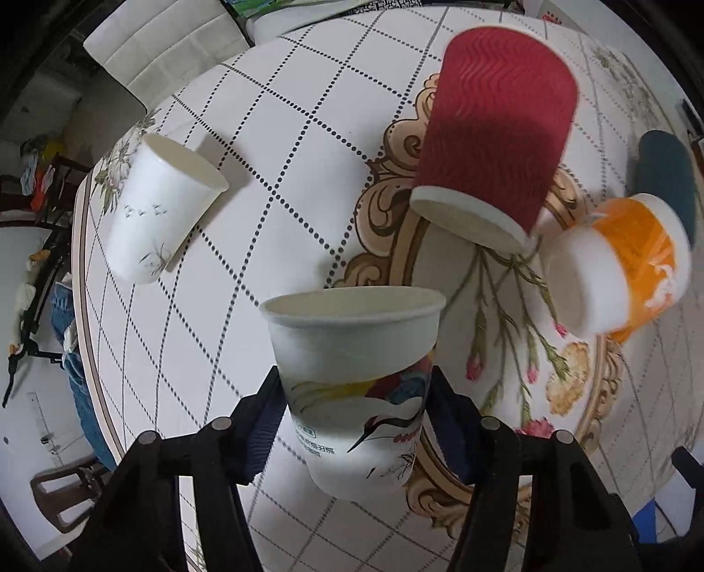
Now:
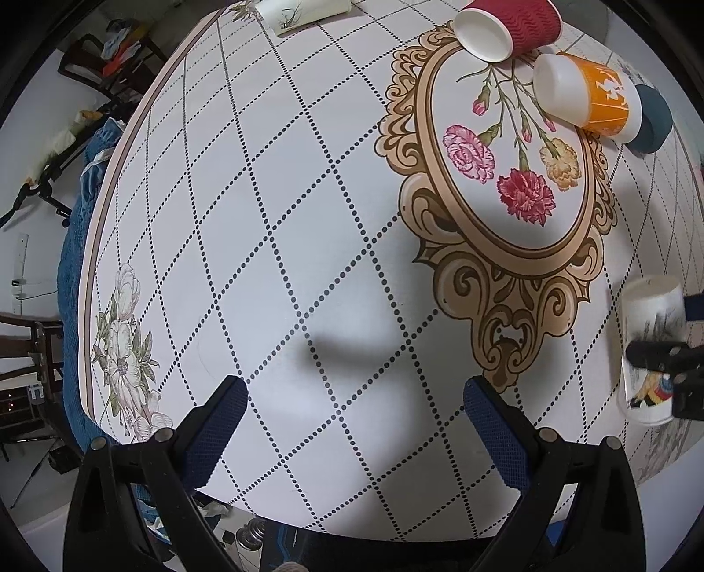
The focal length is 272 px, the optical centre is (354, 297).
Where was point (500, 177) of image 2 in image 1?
hidden
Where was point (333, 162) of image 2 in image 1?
hidden
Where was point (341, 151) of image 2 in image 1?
hidden
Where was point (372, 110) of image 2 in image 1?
hidden
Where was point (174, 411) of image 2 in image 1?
out of view
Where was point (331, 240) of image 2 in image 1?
[365, 533]
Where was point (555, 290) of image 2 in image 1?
hidden
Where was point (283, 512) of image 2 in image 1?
out of view
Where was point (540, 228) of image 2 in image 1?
hidden
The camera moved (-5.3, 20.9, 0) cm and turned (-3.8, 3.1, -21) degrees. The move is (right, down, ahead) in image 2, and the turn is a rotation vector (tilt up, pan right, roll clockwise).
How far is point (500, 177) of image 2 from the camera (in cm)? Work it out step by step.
In image 1: hidden, so can't triangulate
Depth ≈ 16.0 cm
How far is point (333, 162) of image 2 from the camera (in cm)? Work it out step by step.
In image 1: hidden, so can't triangulate
Depth ≈ 17.4 cm
